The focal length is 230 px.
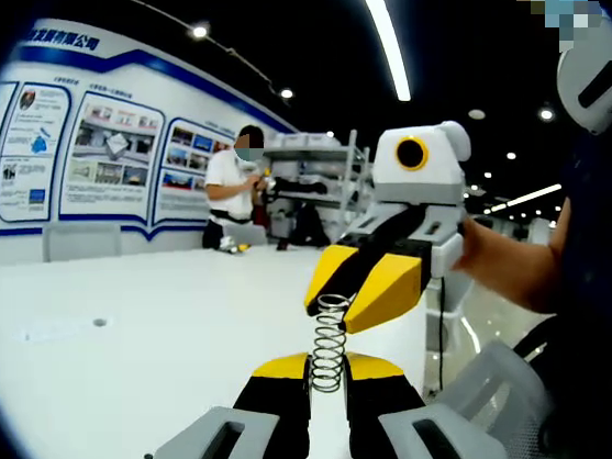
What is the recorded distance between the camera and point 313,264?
131.0cm

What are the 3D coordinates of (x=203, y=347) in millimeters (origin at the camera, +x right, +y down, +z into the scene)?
(-202, 223, 377)

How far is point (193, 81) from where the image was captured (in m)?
1.981

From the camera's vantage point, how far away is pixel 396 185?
17.9 centimetres

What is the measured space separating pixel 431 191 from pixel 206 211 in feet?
9.068

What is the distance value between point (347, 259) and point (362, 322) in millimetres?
40

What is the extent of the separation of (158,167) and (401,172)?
243.0cm

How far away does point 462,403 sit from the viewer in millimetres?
189

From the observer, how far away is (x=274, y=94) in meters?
3.167

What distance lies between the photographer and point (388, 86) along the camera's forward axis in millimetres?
2657

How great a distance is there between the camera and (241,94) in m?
2.636

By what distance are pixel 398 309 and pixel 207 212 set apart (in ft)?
9.201

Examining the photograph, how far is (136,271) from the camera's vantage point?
69.2cm

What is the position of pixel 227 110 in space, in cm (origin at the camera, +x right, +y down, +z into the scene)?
(-98.9, -149.3, 252.7)

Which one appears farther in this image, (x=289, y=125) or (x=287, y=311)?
(x=289, y=125)

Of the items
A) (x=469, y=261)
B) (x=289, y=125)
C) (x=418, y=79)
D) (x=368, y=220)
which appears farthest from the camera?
(x=289, y=125)
